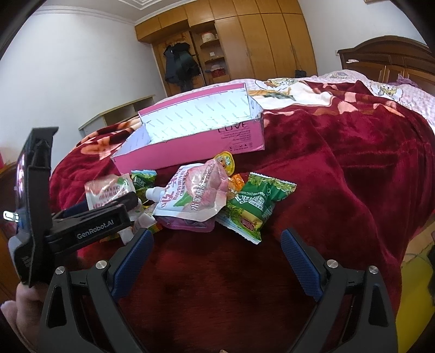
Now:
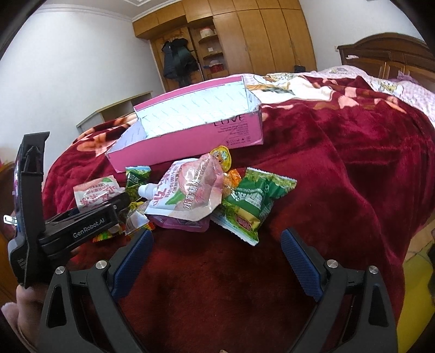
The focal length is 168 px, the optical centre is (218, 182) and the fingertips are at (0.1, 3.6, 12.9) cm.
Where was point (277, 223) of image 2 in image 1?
[278, 224]
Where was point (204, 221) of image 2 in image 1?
[209, 222]
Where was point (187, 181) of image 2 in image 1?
[194, 184]
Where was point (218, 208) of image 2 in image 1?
[223, 210]
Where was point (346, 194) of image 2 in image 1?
[343, 197]
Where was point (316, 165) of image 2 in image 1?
[314, 169]
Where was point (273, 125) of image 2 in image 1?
[274, 131]
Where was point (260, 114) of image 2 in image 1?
[261, 121]
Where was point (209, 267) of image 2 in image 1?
[215, 265]
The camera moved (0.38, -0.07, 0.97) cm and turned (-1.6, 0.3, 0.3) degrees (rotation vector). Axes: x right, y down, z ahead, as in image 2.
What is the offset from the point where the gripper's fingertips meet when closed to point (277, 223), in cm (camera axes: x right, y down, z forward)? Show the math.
In image 1: (278, 224)
Lens distortion: small
Corrected for the turn = (278, 224) rotated by (1.6, -0.3, -0.3) degrees = (277, 219)
Disparity in y = 219 - 223 = -4 px, too small to triangulate
Depth ≈ 12.7 cm
Right of the camera ≈ 4.8 cm
Down from the camera ≈ 3.3 cm
Offset = (right, down, depth) - fingertips = (4.8, 3.3, 12.7) - (0.1, 3.6, 12.9) = (4.7, -0.3, -0.2) cm
Would the fingertips close on that exact spot? maybe
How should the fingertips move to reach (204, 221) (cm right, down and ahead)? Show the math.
In image 1: (209, 222)
Lens distortion: small
Corrected for the turn = (209, 222) rotated by (1.6, -0.3, -0.3) degrees = (208, 217)
Disparity in x = 208 - 204 = 4 px, too small to triangulate
Depth ≈ 12.5 cm
Right of the camera = (x - centre x) * depth / focal length = (204 - 218) * 12.5 / 168 = -1.0 cm
Down from the camera = (y - centre y) * depth / focal length = (221 - 182) * 12.5 / 168 = 2.9 cm
Offset = (right, down, depth) - fingertips = (-1.0, 2.9, 12.5) - (0.1, 3.6, 12.9) = (-1.1, -0.7, -0.4) cm
Would the fingertips close on that exact spot? yes
